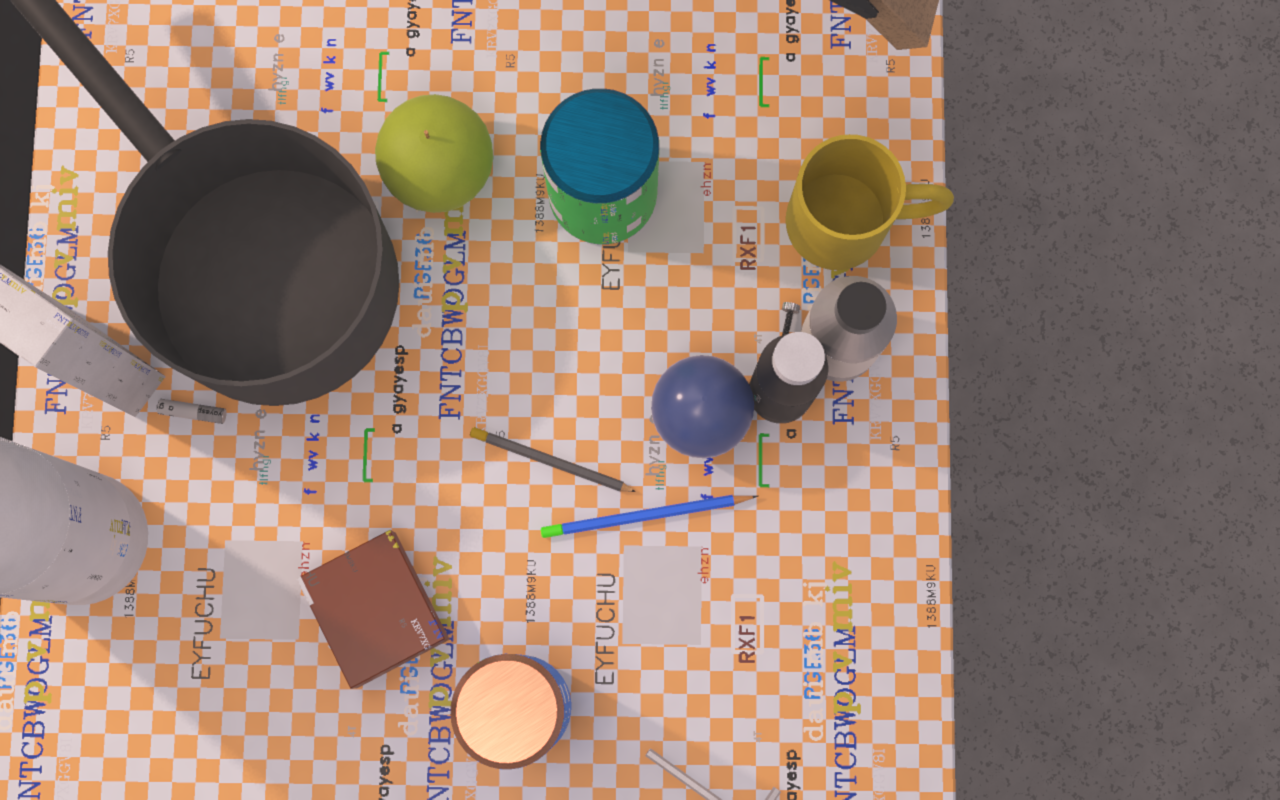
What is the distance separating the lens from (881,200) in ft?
3.69

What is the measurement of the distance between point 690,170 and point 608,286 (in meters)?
0.10

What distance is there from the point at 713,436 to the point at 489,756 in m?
0.24

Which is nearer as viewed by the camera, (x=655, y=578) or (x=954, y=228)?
(x=655, y=578)

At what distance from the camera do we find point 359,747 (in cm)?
108.0

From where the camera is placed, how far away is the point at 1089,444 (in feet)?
6.15

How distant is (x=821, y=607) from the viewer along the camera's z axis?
3.592ft

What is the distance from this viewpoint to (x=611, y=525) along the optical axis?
3.602 feet

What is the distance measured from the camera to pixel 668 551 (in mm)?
1100

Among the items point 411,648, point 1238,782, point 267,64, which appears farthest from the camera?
point 1238,782

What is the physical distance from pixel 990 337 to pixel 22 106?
1065 millimetres

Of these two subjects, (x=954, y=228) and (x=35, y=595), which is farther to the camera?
(x=954, y=228)

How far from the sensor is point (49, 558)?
3.067ft

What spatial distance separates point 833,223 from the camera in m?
1.13

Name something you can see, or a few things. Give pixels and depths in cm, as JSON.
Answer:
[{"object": "pencil", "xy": [643, 515], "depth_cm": 109.7}]

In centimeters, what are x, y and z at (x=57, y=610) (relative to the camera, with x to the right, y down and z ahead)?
(-38.1, 13.8, 109.3)

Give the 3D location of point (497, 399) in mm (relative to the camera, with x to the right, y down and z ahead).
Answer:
(-95, 0, 1116)

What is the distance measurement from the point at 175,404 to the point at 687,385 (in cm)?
34.1
